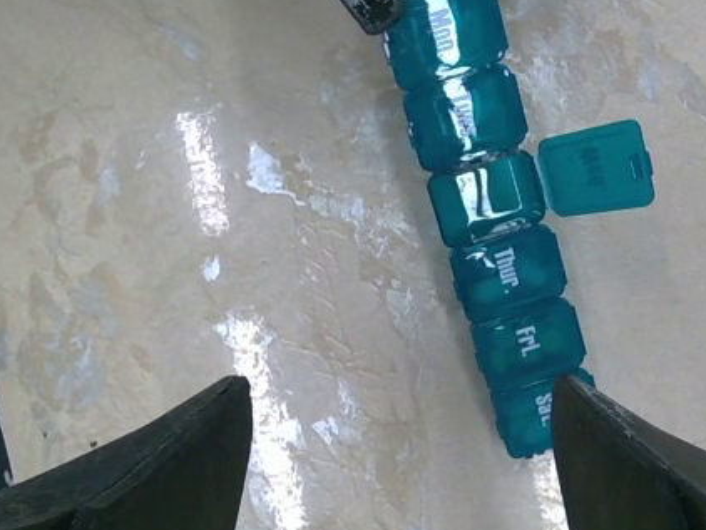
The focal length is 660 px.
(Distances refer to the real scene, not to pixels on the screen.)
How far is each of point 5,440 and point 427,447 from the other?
18.3 cm

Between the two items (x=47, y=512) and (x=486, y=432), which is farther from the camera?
(x=486, y=432)

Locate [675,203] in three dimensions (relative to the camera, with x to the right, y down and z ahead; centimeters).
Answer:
(13.7, -2.6, 27.1)

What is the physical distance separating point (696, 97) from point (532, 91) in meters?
0.07

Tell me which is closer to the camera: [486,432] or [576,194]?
[576,194]

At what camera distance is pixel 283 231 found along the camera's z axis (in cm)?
28.8

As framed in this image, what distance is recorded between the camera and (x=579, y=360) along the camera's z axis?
248 millimetres

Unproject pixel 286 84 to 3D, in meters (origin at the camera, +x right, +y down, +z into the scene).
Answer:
(-0.028, -0.078, 0.294)

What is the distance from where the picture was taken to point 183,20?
0.992ft

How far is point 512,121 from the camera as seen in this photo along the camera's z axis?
259mm

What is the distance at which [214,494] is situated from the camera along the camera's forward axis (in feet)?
0.39

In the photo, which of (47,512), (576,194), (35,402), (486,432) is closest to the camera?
(47,512)

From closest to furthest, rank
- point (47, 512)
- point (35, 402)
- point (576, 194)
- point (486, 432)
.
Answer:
point (47, 512)
point (576, 194)
point (486, 432)
point (35, 402)

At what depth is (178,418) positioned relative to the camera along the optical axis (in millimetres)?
114

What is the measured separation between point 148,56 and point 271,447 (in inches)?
7.05

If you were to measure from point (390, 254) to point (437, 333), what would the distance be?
0.04 metres

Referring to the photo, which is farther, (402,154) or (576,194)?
(402,154)

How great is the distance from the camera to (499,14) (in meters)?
0.27

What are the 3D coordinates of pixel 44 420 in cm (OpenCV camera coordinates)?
(-13.3, 6.8, 29.1)

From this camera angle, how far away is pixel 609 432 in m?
0.10

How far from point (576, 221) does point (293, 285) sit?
0.12 m

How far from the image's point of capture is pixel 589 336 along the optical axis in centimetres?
26.9

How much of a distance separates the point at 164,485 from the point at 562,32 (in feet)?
0.85
